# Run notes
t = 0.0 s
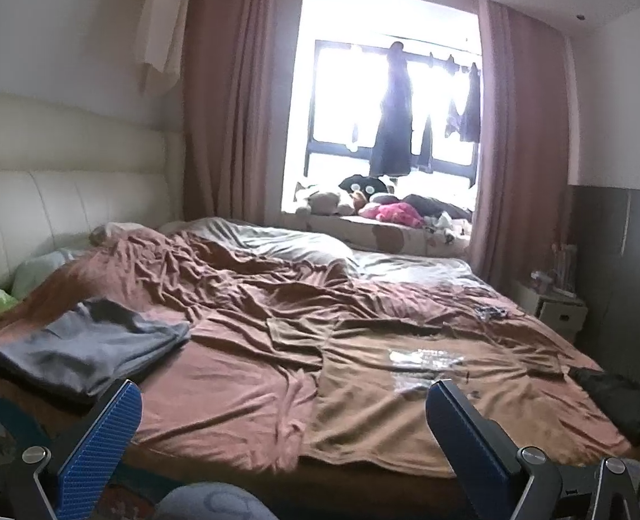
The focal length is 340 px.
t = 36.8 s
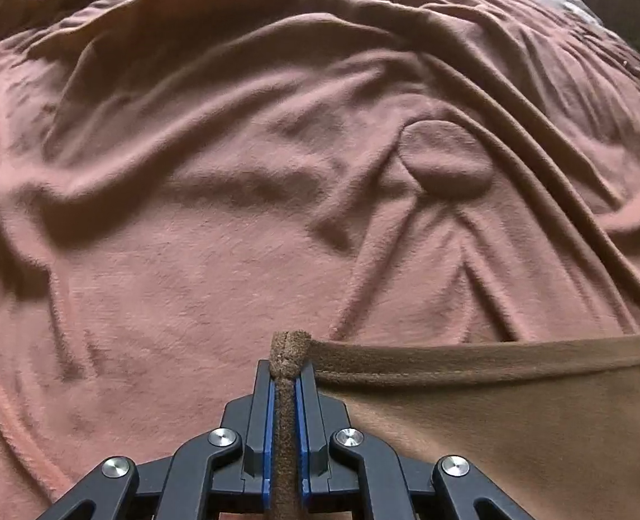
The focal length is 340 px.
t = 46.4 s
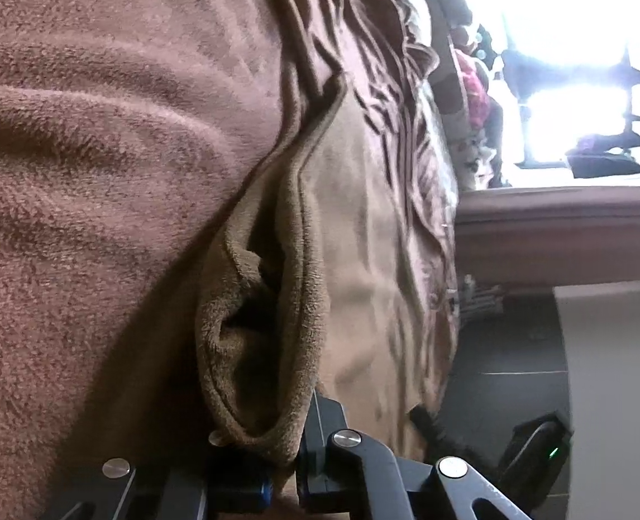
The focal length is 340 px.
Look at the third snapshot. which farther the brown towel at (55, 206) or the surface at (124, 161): the surface at (124, 161)
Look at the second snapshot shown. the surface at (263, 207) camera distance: 153mm
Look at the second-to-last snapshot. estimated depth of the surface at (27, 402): 98mm
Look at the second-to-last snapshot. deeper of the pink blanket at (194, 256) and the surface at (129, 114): the surface at (129, 114)
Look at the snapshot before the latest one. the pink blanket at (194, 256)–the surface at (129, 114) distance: 107mm
